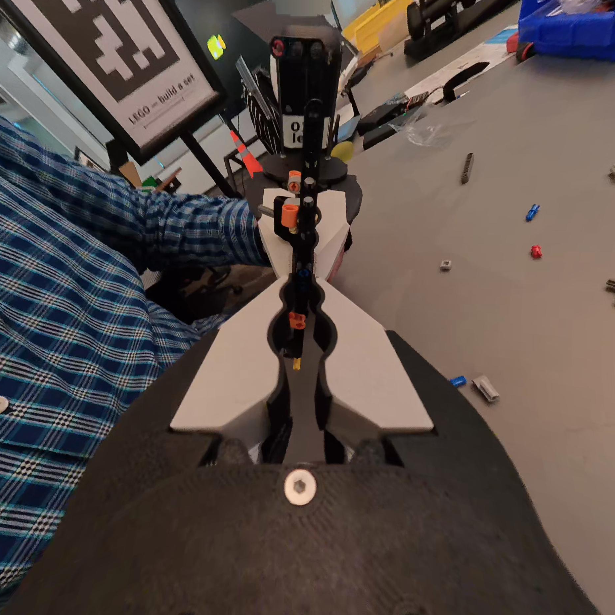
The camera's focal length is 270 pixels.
### Which one is closer up, the plaid sleeve at pixel (178, 230) or the assembly at pixel (307, 226)?
the assembly

### At what distance from the camera does pixel (65, 431) appear?
15.3 cm

### What's the distance from my viewpoint to pixel (381, 24)?
129.4 cm

### I need to know which is nearer the camera, pixel (585, 337) or pixel (132, 240).
pixel (585, 337)

### depth of pixel (183, 198)
35.4 cm

### Quick one: pixel (125, 215) nearer the lens than pixel (12, 63)?
yes

### How far apart are the plaid sleeve at pixel (178, 230) and the assembly at pixel (307, 226) in real space, point to point?
28.3 cm

